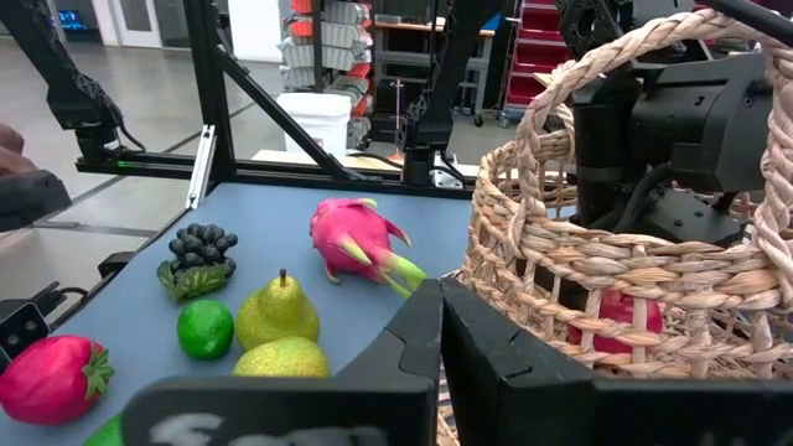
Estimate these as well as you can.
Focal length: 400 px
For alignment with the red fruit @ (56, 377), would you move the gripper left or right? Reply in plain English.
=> Left!
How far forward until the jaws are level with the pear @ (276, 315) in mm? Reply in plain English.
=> 199mm from the fingertips.
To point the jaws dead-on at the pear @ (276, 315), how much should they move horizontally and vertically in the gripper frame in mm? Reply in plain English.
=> Shift it 115mm to the left and 138mm down.
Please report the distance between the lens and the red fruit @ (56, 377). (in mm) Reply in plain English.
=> Its depth is about 294mm.
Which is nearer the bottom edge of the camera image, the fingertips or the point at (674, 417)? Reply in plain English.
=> The point at (674, 417) is closer to the bottom edge than the fingertips.
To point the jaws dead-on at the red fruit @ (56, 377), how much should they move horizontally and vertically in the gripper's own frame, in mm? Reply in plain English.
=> It's 264mm to the left and 153mm down.
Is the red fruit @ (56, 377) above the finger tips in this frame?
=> No.
